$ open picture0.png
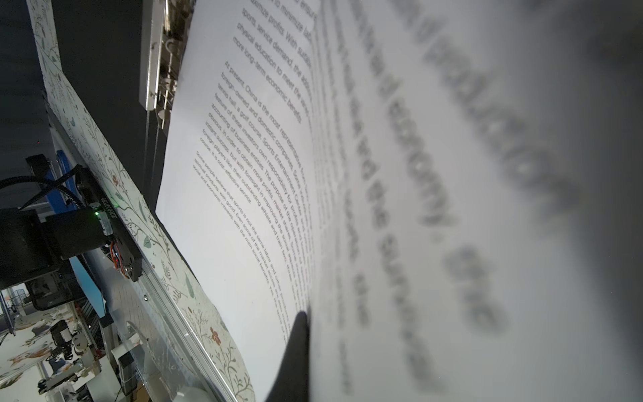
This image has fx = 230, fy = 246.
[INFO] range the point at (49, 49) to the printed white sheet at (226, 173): 16.4 in
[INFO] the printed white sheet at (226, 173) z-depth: 5.7 in
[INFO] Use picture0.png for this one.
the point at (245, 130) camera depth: 4.9 in
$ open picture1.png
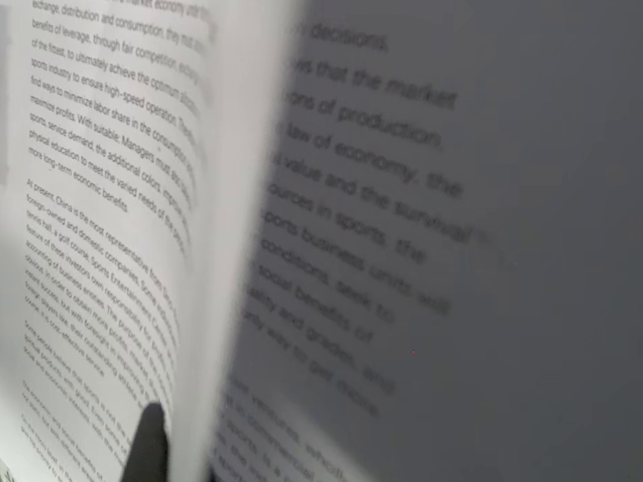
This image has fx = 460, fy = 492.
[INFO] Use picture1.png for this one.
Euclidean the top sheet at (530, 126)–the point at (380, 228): 1.1 in
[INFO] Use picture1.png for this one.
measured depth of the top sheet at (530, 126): 3.1 in
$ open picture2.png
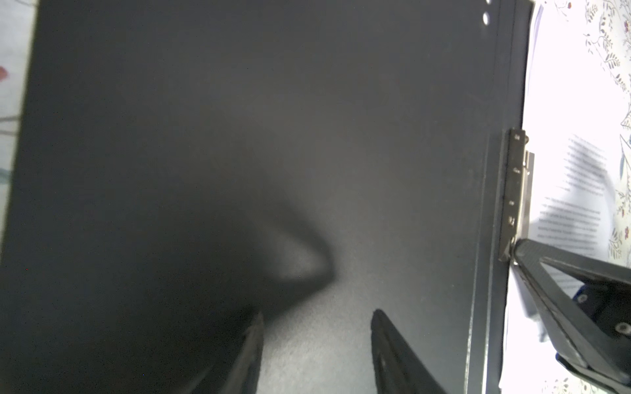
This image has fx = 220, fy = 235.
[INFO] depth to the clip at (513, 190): 6.3 in
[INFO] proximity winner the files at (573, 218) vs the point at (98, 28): the point at (98, 28)
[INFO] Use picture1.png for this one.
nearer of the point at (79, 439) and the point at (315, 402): the point at (315, 402)
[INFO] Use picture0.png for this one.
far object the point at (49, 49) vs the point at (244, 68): the point at (49, 49)
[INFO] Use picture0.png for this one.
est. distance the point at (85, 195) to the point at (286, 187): 17.2 in
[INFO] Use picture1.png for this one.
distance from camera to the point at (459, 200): 3.3 in
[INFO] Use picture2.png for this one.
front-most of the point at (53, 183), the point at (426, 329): the point at (53, 183)
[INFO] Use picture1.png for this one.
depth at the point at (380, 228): 3.6 in
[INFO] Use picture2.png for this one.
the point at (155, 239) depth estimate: 2.9 in
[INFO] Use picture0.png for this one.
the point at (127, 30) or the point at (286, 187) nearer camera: the point at (286, 187)
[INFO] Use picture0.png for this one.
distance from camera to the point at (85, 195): 14.6 in
